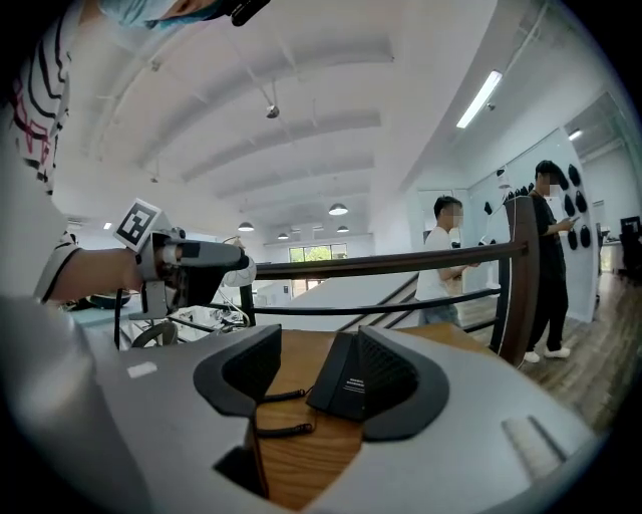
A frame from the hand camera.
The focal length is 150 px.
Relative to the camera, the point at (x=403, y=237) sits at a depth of 3.26 metres.
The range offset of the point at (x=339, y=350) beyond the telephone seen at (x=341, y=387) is 0.09 metres.
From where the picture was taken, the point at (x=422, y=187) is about 2.90 metres away.
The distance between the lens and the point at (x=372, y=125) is 2.67 metres.
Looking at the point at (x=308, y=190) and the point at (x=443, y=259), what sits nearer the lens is the point at (x=443, y=259).
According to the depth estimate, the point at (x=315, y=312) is 0.70 metres from the camera.
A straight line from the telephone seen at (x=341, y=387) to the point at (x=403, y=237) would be 3.64 metres long.
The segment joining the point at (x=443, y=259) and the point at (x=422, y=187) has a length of 3.34 metres.
